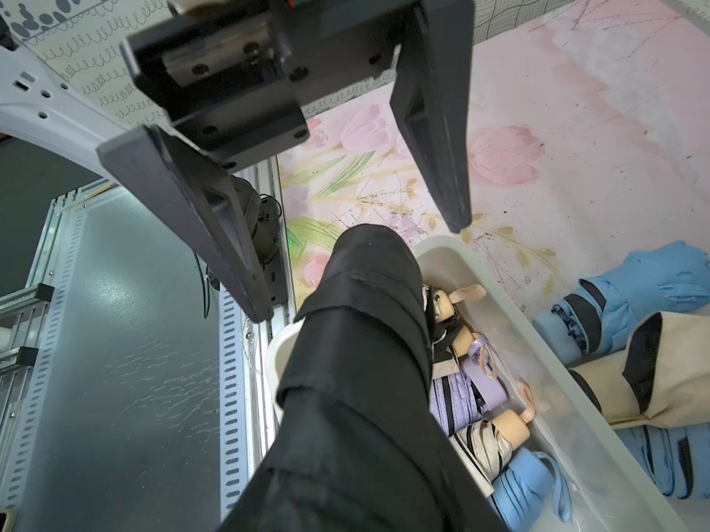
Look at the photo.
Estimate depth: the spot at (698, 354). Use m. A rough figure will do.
Approx. 0.23 m.
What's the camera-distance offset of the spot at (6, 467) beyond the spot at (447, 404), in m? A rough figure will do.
Approx. 0.17 m.
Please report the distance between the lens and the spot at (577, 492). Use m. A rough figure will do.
Approx. 0.29 m.
